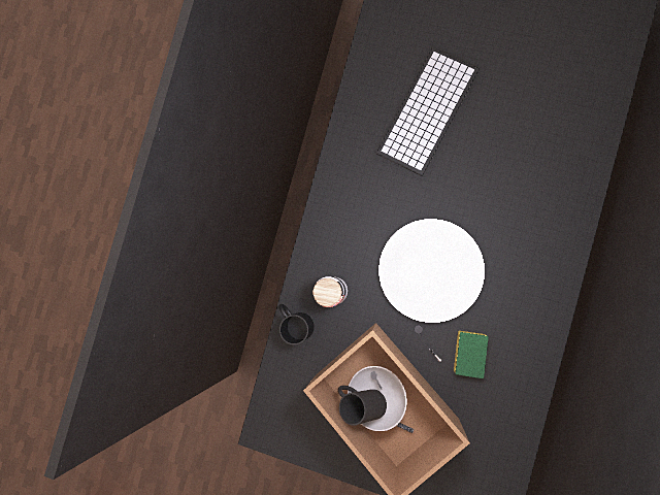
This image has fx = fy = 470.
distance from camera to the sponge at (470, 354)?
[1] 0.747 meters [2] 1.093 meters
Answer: [2] 1.093 meters
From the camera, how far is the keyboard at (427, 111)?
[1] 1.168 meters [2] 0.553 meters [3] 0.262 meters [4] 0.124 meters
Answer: [1] 1.168 meters
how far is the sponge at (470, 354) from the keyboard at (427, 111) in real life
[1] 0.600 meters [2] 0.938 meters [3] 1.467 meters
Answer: [1] 0.600 meters
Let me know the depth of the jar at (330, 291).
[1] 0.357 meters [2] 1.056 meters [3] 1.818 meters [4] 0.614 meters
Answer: [2] 1.056 meters
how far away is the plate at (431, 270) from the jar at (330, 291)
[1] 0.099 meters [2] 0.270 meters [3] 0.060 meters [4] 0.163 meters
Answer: [2] 0.270 meters
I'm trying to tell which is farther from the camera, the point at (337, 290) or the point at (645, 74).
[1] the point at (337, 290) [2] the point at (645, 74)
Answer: [2] the point at (645, 74)
